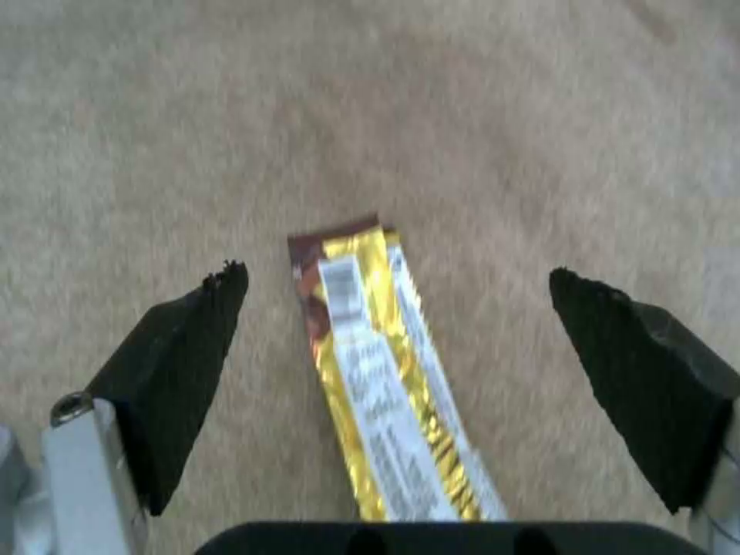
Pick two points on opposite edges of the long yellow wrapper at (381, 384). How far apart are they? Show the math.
Physical span ≈ 7.0 cm
Endpoints: (328, 405), (439, 362)
Span in pixels = √((439 - 328)² + (405 - 362)²) = 119 px
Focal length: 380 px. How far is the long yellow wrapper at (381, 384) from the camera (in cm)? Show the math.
Depth = focal length · physical span / span in pixels = 380 · 7.0 / 119 = 22.4 cm
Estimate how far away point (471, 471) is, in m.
0.20
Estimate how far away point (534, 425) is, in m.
0.23
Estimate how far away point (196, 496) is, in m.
0.17
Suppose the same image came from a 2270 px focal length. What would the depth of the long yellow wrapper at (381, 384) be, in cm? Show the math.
Depth = focal length · physical span / span in pixels = 2270 · 7.0 / 119 = 133.5 cm
